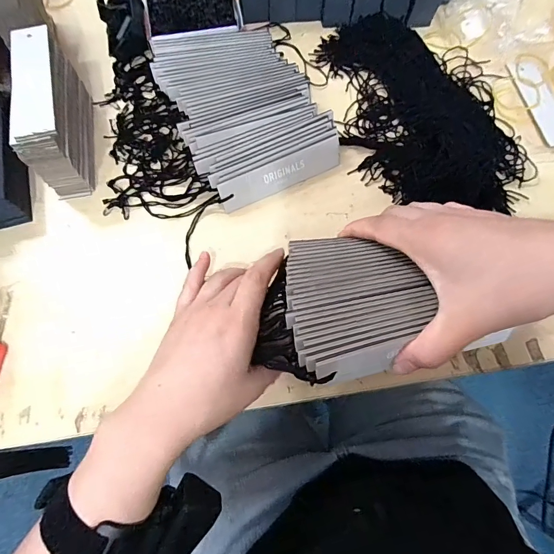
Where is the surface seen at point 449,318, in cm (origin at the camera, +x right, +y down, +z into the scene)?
(9.3, 2.2, 20.0)

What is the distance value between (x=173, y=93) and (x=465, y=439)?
0.486 m

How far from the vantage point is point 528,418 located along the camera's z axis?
90.9cm

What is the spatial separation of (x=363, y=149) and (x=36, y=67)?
1.005ft

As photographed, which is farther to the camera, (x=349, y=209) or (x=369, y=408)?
(x=369, y=408)

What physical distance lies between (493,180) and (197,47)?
0.338 m

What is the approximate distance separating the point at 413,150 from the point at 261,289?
0.226 m

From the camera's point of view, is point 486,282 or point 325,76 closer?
point 486,282

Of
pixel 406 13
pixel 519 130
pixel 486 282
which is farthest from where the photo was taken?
pixel 406 13

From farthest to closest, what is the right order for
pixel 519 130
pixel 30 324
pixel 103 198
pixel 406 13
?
pixel 406 13 > pixel 519 130 > pixel 103 198 > pixel 30 324

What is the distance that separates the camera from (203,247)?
1.122 feet

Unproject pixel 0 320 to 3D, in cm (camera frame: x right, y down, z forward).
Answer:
(-23.5, 3.7, 31.5)

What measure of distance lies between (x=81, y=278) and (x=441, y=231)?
0.300 metres

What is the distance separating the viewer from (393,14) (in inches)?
17.47

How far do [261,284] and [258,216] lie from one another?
115mm

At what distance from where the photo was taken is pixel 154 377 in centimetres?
24.0

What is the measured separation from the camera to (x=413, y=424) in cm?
42.5

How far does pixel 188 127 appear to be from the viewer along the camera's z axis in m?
0.362

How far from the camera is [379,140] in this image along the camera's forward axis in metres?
0.387

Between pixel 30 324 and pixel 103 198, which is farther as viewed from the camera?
pixel 103 198

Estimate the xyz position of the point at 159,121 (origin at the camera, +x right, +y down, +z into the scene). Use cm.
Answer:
(-12.4, -16.4, 39.3)

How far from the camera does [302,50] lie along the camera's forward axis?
1.445ft

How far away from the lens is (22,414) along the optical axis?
28.7 centimetres
